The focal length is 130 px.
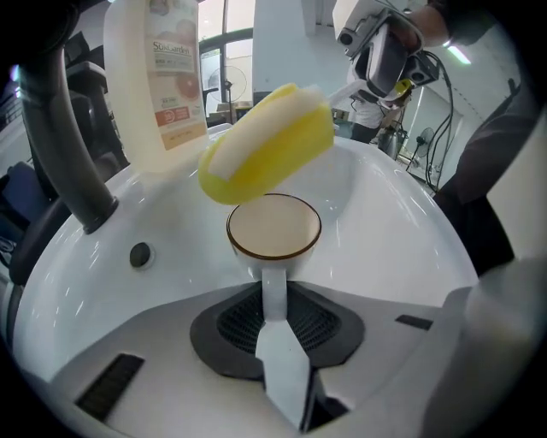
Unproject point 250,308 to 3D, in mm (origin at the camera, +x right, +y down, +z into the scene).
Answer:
(-16, 61, 77)

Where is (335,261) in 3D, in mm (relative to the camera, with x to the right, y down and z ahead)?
(81, 57, 158)

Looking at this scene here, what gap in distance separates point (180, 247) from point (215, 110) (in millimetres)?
4075

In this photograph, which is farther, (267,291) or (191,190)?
(191,190)

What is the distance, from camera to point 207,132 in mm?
143

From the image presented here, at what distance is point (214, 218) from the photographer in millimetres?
158

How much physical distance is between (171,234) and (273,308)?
0.111 meters

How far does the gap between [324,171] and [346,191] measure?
0.056 m

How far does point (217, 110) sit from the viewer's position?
2.525 meters

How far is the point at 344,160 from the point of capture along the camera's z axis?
0.214m

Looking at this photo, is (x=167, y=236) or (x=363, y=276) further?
(x=363, y=276)

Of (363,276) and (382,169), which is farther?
(382,169)

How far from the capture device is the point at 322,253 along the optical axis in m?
0.172

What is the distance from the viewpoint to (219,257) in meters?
0.148

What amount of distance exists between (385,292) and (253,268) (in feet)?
0.434

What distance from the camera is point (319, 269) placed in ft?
0.517

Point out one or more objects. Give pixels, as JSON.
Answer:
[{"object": "brush", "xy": [267, 143]}, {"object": "cup", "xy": [274, 227]}]

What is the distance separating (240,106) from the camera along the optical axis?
2.445 m
